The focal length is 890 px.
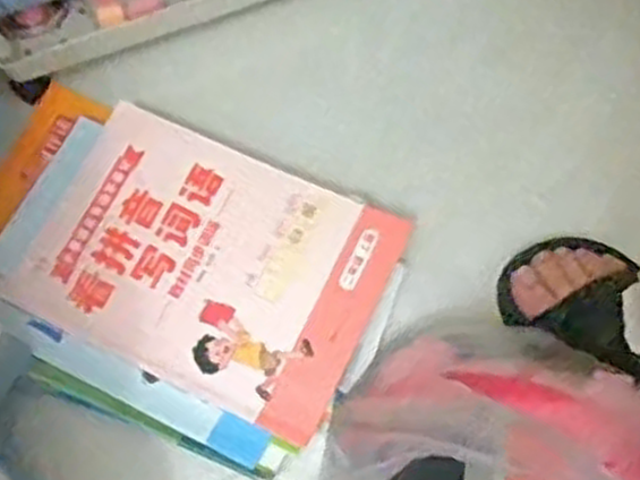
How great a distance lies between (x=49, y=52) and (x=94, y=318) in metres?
0.228

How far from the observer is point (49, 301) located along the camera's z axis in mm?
672

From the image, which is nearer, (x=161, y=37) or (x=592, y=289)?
(x=592, y=289)

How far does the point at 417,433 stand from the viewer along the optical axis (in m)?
0.504

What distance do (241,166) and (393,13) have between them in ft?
0.786

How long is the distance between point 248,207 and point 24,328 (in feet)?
0.630

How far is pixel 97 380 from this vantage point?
0.645 meters

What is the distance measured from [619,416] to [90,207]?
16.57 inches

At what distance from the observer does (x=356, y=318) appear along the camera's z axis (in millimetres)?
667

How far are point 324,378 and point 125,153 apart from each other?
243mm

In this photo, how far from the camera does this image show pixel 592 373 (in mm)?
574

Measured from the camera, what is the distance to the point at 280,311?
2.186ft

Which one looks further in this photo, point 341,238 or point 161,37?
point 161,37

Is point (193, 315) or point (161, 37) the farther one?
point (161, 37)

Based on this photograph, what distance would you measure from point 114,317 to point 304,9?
0.336m

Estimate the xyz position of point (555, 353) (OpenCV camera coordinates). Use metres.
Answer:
(0.163, 0.079, 0.614)

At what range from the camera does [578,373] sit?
577 millimetres

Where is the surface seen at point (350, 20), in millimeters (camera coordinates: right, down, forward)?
(29, -205, 828)

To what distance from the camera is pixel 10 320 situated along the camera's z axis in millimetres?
671

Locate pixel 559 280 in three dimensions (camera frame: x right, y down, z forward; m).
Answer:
(0.184, 0.031, 0.683)

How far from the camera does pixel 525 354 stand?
0.615m
